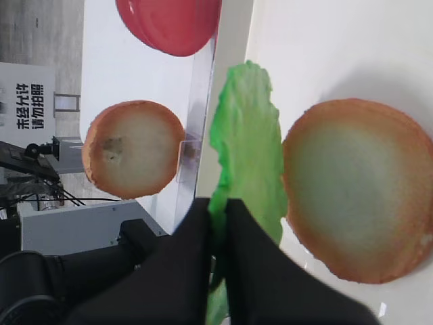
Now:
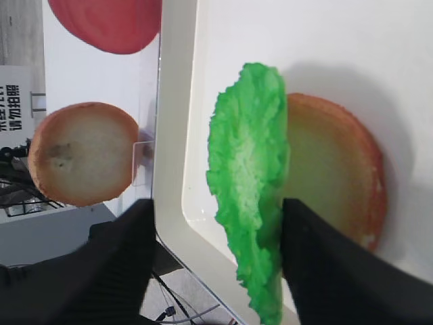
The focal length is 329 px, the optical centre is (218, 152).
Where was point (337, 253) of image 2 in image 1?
on the gripper
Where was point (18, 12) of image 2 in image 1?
[45, 14]
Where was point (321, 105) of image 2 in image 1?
[383, 110]
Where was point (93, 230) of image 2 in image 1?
[125, 226]
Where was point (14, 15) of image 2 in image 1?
[41, 18]
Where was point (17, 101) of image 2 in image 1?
[41, 100]
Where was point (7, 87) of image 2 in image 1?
[32, 86]
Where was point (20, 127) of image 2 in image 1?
[42, 126]
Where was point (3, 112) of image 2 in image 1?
[26, 110]
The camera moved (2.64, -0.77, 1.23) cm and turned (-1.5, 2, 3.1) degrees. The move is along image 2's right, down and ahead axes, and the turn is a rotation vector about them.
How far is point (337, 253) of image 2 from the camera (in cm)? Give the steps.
In image 1: it moves with the camera, so can't triangulate
Depth ≈ 8.1 cm
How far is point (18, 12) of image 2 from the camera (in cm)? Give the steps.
In image 1: (45, 14)
Lens distortion: small
Corrected for the turn = (45, 14) rotated by (1.5, -2, -3.1) degrees = (20, 11)
Shift in x = 20 - 18 = 2 px, too small to triangulate
Depth ≈ 494.9 cm
